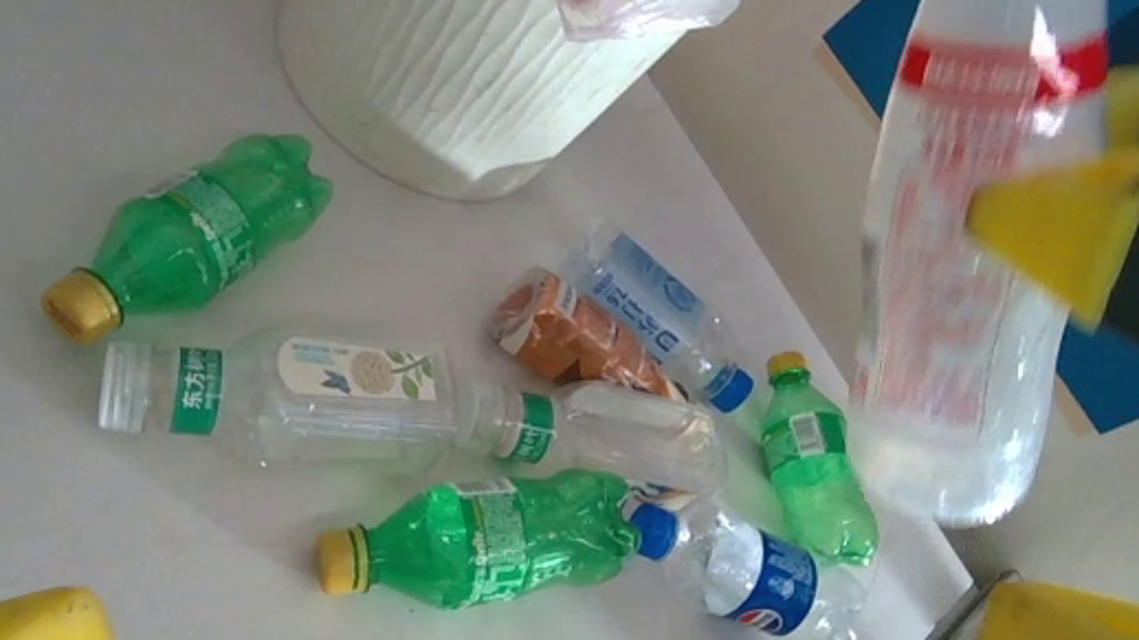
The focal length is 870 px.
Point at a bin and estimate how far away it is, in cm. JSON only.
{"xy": [443, 25], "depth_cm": 47.6}
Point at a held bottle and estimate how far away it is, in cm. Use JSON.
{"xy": [935, 289], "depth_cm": 23.5}
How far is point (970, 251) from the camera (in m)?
0.222
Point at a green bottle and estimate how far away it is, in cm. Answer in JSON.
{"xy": [487, 544], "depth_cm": 40.8}
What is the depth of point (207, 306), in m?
0.455
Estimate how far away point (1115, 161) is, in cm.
20.3
